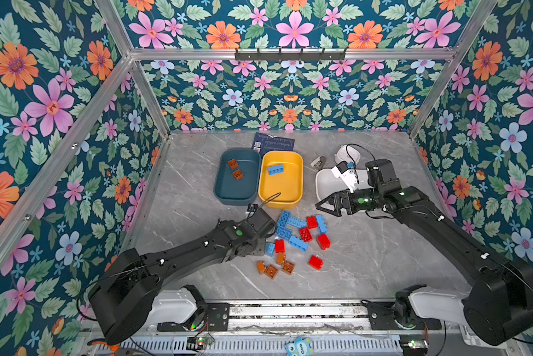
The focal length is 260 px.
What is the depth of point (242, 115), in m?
1.189
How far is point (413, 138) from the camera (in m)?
1.257
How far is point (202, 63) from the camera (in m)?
0.988
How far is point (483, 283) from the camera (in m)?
0.408
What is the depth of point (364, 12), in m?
0.846
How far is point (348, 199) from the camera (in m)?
0.691
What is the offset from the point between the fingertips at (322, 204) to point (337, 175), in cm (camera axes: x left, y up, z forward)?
-3.5, 9.0, -4.0
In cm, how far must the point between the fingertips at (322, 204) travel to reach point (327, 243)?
17.9
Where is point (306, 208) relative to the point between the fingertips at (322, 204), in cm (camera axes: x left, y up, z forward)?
2.4, -5.1, 19.4
